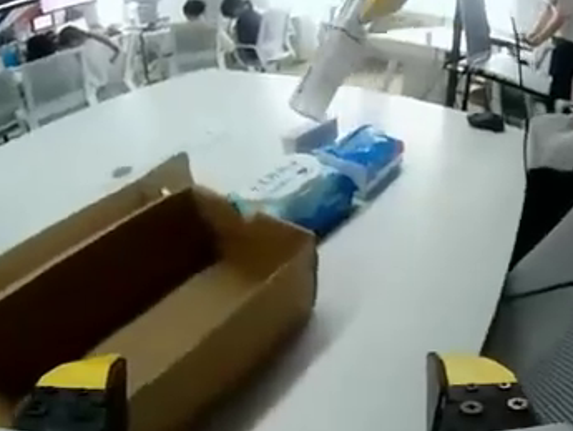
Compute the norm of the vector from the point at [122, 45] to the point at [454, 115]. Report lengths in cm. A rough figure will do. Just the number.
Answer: 254
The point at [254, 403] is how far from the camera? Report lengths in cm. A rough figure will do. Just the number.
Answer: 25
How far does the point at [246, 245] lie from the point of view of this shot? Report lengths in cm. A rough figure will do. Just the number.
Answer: 34
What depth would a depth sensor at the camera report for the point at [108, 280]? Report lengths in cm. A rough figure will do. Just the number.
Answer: 30
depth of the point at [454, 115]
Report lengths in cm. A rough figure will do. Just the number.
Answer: 77
